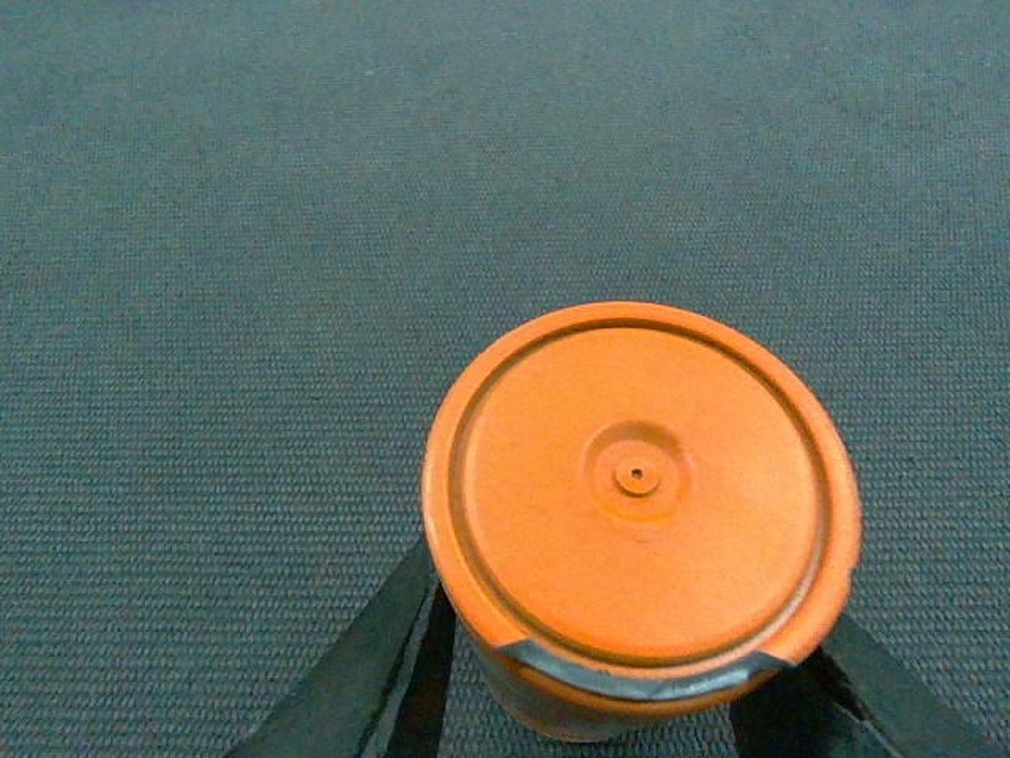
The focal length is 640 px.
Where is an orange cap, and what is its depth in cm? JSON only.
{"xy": [639, 493], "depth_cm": 6.6}
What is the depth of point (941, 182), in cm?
21.2
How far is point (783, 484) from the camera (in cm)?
6.7
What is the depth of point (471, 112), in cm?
24.1
